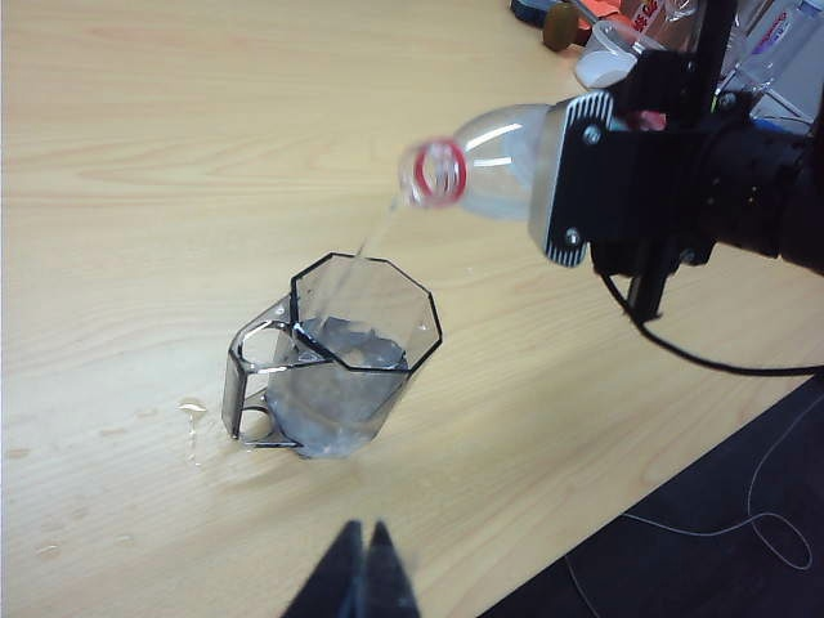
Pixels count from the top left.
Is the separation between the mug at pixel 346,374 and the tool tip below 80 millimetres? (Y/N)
N.
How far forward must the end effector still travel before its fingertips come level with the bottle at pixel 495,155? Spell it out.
Two hundred twenty-six millimetres.
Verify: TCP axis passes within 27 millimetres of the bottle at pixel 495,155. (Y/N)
N.
